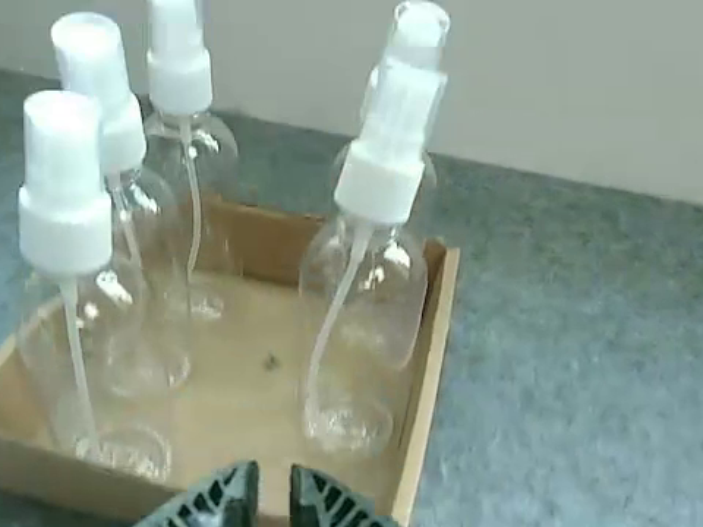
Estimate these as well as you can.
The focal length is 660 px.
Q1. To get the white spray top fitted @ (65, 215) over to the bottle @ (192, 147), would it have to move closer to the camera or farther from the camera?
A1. Farther

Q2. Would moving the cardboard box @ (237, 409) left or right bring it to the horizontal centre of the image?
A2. Right

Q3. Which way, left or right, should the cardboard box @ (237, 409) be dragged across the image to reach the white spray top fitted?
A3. Left

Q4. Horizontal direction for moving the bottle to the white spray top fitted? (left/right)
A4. Left

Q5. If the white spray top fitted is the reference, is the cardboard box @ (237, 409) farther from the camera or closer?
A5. Farther

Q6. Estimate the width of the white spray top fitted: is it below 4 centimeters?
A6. Yes

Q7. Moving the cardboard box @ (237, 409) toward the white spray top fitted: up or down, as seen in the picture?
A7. Up

